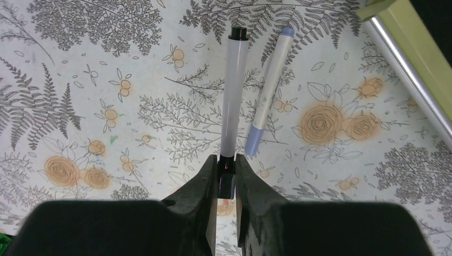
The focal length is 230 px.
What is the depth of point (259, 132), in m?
0.23
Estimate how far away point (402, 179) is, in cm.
24.6
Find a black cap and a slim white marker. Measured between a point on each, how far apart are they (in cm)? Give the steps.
Black cap: pixel (237, 34), depth ≈ 11.5 cm
Slim white marker: pixel (284, 42), depth ≈ 19.6 cm
Offset in the image plane ≈ 5.1 cm
Depth offset = 19.6 - 11.5 = 8.1 cm
Straight-line distance = sqrt(offset in the image plane^2 + depth offset^2) = sqrt(5.1^2 + 8.1^2) = 9.6 cm
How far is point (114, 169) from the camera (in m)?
0.26
